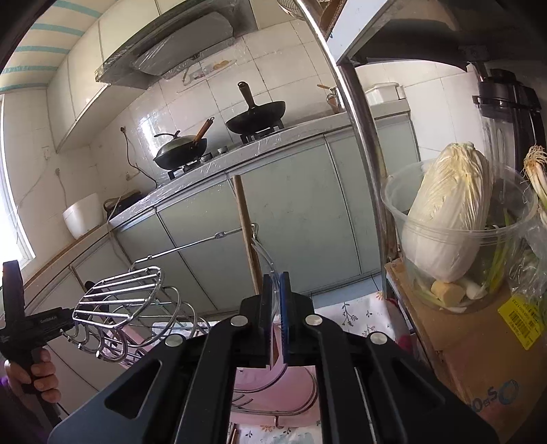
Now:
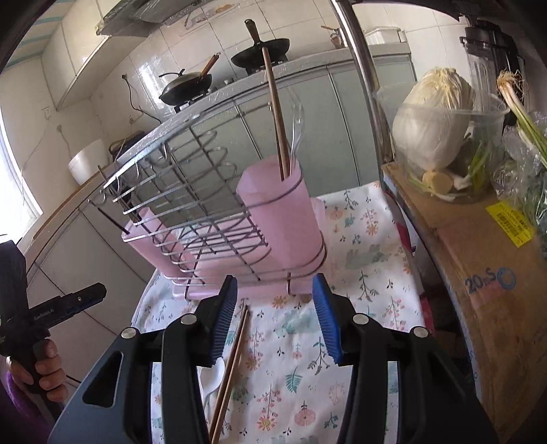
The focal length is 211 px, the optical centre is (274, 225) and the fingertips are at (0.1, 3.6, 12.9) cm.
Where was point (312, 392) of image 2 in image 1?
out of view
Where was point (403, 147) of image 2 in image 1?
[414, 262]
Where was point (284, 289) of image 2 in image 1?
[272, 421]
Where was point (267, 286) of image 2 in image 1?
[254, 415]
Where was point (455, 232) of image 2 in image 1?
[462, 351]
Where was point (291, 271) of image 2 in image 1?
[278, 409]
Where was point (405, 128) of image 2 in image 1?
[417, 245]
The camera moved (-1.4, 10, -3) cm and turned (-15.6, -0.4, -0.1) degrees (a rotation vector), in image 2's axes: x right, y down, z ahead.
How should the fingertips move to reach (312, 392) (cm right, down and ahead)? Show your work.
In image 1: out of view, so can't triangulate
Depth by eye ≈ 16.9 cm
Right of the camera ≈ 4.0 cm
Down from the camera ≈ 17.7 cm
From the fingertips = (right, down, depth) - fingertips = (4.0, 17.7, 16.9) - (0.1, 3.6, 12.9) = (3.9, 14.1, 4.0) cm
Would the fingertips close on that exact spot? no
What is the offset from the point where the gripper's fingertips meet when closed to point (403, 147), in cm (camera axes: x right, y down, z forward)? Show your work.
In image 1: (414, 262)
Lens distortion: too large to triangulate
Depth by eye ≈ 25.2 cm
Right of the camera ≈ 18.9 cm
Down from the camera ≈ -11.4 cm
From the fingertips = (right, down, depth) - fingertips = (18.9, -11.4, 25.2) - (0.1, 3.6, 12.9) = (18.8, -15.0, 12.3) cm
Would the fingertips close on that exact spot? no
